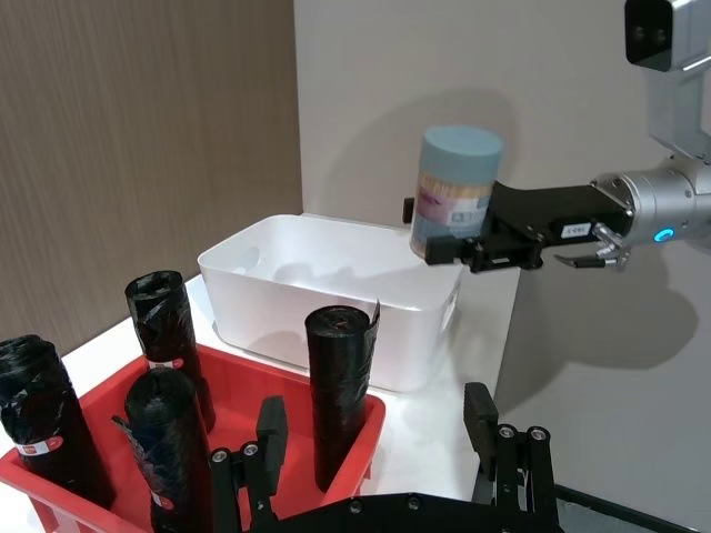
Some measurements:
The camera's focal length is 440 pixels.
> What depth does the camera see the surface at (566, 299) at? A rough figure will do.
88 cm
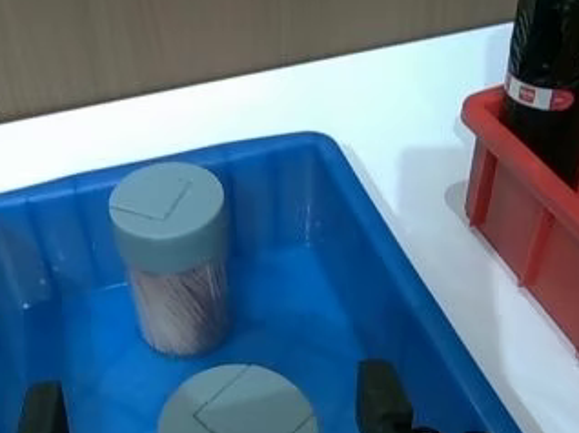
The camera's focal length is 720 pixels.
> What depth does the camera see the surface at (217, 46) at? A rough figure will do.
51 cm
